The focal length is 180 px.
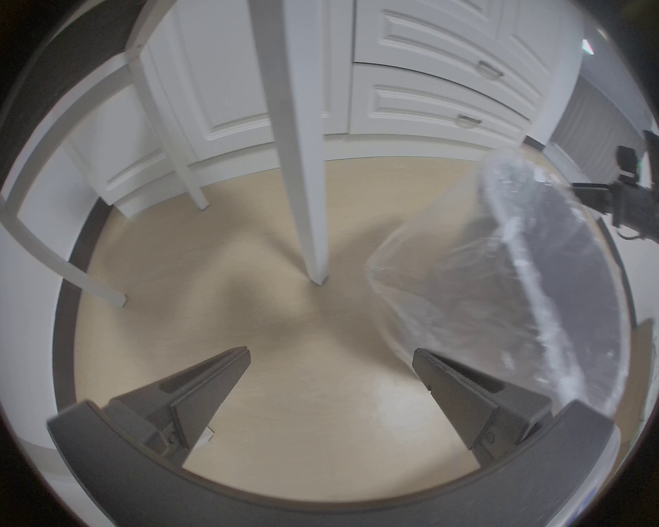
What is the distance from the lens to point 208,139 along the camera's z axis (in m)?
0.324

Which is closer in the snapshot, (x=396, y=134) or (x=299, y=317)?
(x=299, y=317)

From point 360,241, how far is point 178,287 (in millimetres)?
387

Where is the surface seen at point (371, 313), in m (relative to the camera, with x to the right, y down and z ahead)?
(0.070, 0.080, 0.281)

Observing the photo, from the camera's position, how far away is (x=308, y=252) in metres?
0.218

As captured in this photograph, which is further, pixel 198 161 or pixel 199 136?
pixel 198 161

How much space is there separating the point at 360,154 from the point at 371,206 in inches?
8.36

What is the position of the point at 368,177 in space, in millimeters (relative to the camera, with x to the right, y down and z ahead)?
(107, -232, 444)

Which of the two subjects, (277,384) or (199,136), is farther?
(199,136)

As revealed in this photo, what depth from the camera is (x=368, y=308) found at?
0.285 meters

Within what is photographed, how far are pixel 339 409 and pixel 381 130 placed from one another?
62.3 cm

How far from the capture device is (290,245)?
344 millimetres

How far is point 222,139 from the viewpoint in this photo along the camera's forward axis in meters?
0.338

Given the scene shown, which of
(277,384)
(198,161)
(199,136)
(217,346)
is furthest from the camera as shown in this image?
(198,161)

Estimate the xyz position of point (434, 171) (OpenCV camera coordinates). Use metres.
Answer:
(0.336, -0.296, 0.475)

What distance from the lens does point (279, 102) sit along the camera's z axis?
75mm

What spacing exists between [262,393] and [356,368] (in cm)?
14.7

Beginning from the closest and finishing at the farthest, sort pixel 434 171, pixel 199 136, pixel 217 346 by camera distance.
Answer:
pixel 217 346, pixel 199 136, pixel 434 171

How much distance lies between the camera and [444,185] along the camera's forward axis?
0.443 m

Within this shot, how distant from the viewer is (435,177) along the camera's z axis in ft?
1.508

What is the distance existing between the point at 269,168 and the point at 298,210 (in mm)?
406

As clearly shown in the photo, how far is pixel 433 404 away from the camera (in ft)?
0.681

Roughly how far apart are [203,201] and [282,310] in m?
0.357
